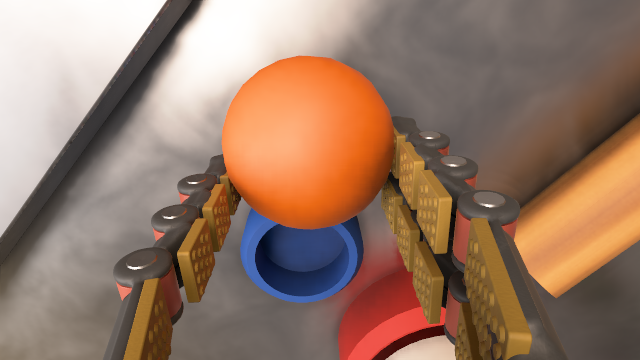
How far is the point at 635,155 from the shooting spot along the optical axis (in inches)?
8.95

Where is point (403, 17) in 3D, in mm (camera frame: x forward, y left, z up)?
(231, -48, 93)

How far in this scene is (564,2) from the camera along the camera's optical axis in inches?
9.05

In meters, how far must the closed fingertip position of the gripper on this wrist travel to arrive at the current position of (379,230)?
0.134

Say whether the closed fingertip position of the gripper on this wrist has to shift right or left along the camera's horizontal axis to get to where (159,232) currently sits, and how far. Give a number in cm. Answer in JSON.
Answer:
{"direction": "left", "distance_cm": 4.8}

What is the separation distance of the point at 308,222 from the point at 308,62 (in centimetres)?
5.8

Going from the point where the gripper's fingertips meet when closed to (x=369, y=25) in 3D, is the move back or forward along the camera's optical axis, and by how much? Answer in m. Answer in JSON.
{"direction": "forward", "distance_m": 0.063}

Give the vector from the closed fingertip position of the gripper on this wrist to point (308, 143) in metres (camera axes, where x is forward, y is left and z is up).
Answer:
(-0.037, 0.001, 0.014)

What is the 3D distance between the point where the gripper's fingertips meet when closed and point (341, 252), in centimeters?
12.8

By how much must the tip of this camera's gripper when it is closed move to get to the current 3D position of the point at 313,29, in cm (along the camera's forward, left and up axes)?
(6.3, 0.1, 8.9)

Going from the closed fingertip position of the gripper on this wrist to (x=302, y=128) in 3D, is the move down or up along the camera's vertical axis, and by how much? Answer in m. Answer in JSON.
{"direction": "up", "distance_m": 0.019}

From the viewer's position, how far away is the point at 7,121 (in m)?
0.209

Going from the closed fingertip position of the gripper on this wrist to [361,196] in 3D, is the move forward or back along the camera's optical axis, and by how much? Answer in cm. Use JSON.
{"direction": "back", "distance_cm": 2.2}

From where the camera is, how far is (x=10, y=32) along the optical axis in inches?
7.54

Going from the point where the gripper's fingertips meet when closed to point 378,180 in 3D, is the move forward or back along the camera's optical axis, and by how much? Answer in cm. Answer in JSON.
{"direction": "back", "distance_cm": 2.0}

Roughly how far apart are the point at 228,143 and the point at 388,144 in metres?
0.059

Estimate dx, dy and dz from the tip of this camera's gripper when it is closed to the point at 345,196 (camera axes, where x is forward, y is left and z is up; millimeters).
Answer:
(-27, -12, -3)

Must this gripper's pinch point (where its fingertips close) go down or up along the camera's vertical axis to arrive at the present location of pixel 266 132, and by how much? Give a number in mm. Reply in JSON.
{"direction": "up", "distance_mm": 18}

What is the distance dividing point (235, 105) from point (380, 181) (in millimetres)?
60

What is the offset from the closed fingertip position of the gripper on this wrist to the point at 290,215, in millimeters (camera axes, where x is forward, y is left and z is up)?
(-22, 8, -10)
